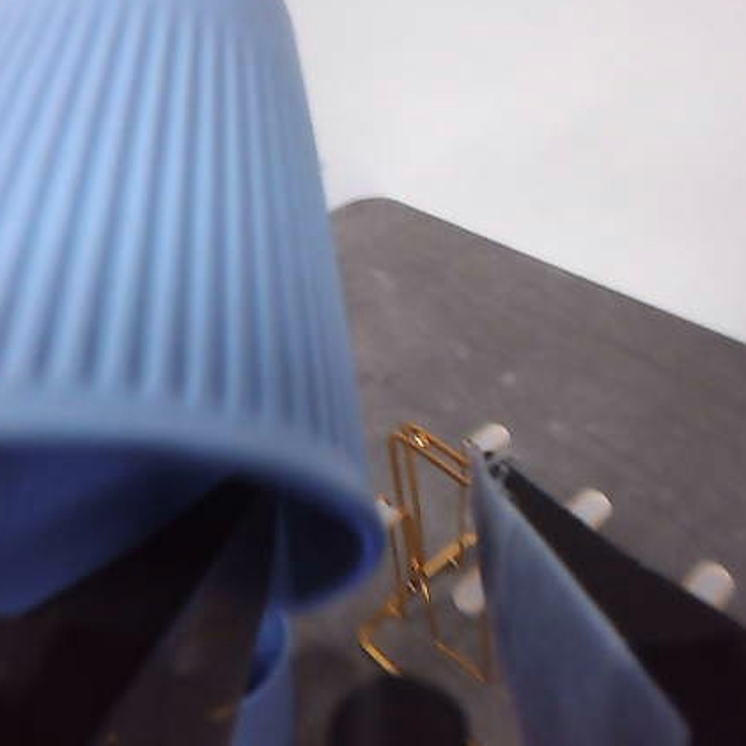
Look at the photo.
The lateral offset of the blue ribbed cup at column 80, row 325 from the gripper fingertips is 33 mm left.
